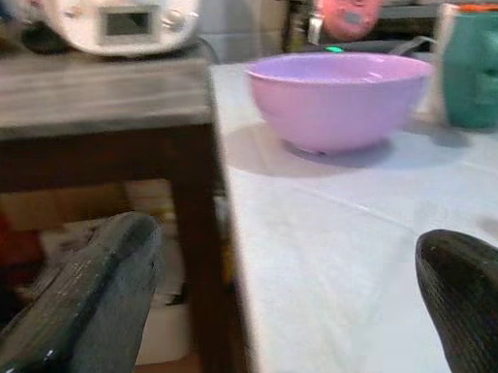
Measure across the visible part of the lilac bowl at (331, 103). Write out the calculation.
Physical size ≈ 11.8 cm
Edges: (256, 105), (417, 101)
Size in pixels = sqrt((417 - 256)^2 + (105 - 101)^2) = 161 px
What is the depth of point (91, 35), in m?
0.755
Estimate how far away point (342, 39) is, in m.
0.702
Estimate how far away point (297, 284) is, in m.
0.182
